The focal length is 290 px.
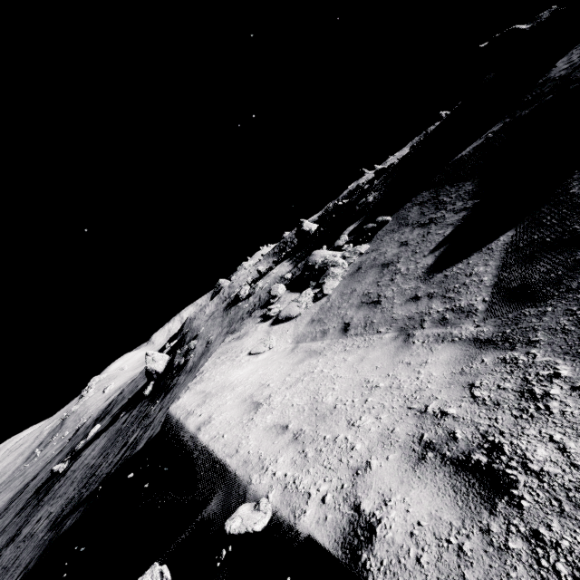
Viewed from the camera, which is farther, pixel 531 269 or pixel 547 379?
pixel 531 269

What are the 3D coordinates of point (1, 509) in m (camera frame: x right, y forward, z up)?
(-59.28, 59.56, -45.14)

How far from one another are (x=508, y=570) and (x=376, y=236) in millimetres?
12437

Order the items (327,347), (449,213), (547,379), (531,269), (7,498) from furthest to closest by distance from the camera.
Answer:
(7,498) > (449,213) > (327,347) > (531,269) > (547,379)

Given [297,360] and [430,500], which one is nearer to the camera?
[430,500]

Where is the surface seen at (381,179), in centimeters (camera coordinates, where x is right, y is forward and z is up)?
(915, 2886, 1096)

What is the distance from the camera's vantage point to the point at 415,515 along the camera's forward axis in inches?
84.2

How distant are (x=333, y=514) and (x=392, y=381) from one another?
2.12m

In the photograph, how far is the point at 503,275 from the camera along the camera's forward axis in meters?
5.15

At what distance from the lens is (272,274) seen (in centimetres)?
3694

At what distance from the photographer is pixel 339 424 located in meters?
3.83

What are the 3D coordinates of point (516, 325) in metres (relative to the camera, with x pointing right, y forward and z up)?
(3.04, 3.90, -0.48)

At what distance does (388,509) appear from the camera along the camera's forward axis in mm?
2299

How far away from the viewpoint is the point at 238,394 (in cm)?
660

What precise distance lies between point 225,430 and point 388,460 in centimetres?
316

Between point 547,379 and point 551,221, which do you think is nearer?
point 547,379

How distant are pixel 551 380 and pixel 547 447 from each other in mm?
874

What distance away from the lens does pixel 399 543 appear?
2.01m

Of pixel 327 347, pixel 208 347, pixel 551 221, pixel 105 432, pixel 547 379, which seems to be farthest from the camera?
pixel 105 432

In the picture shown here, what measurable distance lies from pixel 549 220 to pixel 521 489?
207 inches

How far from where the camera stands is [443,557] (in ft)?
5.85

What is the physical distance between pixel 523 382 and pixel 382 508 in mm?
1847

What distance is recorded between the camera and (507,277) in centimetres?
500
